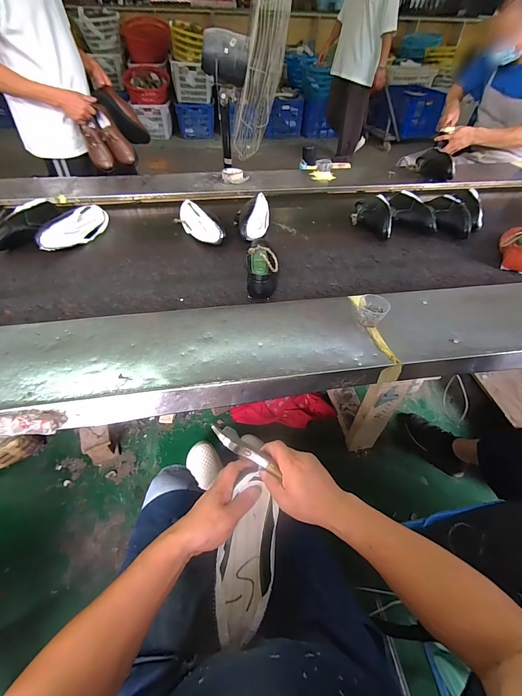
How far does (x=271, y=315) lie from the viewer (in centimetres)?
71.3

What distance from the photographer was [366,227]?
42.54 inches

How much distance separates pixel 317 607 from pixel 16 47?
186.2 cm

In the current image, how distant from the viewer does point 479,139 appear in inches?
59.42

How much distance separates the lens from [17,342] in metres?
0.641

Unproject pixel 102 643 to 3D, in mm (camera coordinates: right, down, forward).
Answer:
(-167, 311, 330)

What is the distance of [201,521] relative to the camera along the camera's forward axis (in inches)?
15.96

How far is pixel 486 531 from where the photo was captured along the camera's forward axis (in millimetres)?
570

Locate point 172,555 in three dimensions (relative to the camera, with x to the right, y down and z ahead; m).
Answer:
(-0.110, 0.257, 0.389)

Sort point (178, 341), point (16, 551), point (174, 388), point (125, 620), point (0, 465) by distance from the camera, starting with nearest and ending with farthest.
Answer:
point (125, 620) → point (174, 388) → point (178, 341) → point (16, 551) → point (0, 465)

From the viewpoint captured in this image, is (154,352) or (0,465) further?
(0,465)

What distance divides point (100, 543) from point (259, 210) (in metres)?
1.204

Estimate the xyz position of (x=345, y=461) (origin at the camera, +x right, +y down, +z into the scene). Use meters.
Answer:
(0.333, 0.446, 1.233)

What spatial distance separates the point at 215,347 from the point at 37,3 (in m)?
1.466

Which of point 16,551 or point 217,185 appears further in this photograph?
point 217,185

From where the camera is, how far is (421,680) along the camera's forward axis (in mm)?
779

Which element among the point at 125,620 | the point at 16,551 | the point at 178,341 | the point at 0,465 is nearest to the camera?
the point at 125,620

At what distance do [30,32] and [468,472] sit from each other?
7.359ft

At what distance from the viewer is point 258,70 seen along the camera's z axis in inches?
46.07

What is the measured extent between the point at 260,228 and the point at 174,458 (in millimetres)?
910

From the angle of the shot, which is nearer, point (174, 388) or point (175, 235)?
point (174, 388)

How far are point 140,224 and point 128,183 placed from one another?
0.283 meters

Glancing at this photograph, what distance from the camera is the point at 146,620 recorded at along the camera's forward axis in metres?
0.366
